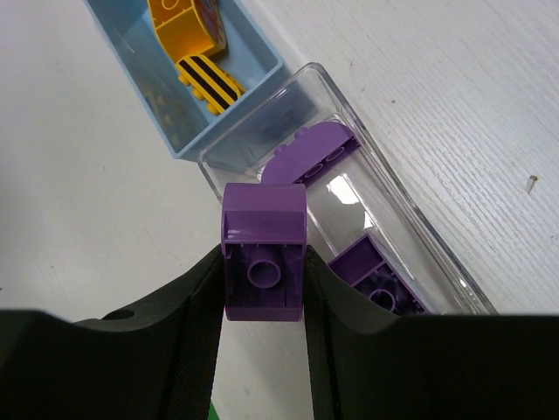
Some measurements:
<question>Relative to where the yellow lego at 216,87 is, is the purple lego at 263,216 closer to the lens or farther from it?</question>
<answer>closer</answer>
<question>Quick check: is the purple lego at 263,216 narrow enough for fingers that open to 6.5 centimeters?</question>
<answer>yes</answer>
<question>What is the depth of the blue container at 183,118 relative to the purple lego at 263,216, as seen from the camera: farther or closer?</question>
<answer>farther</answer>
<question>Left or right: in which direction does the blue container at 183,118 need to move to be horizontally centred, with the camera kept still?</question>
<answer>right</answer>
